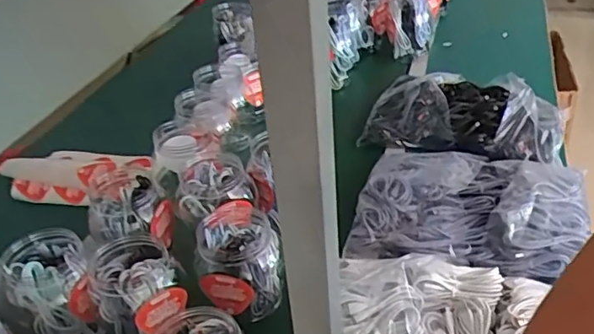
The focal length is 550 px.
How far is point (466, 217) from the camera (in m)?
0.826
